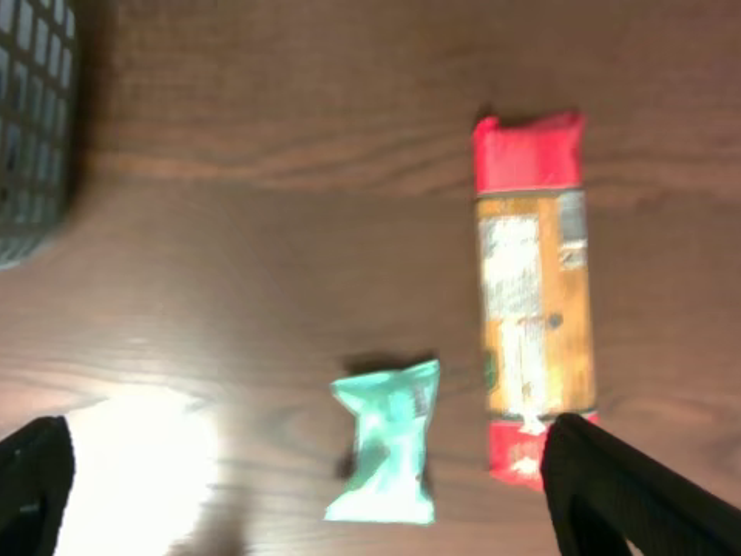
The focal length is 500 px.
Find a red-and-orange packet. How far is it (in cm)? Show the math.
Pixel: (531, 294)
Edges: (480, 300), (588, 296)
Apparent size = √((588 - 480)² + (300 - 296)²) = 108 px
Physical size ≈ 8.6 cm
Depth = focal length × physical size / apparent size = 500 × 8.6 / 108 = 39.8 cm
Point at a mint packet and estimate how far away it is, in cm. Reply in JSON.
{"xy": [389, 440], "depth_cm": 37.4}
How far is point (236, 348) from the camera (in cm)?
41.7
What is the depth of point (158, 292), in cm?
41.4
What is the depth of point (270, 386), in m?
0.42
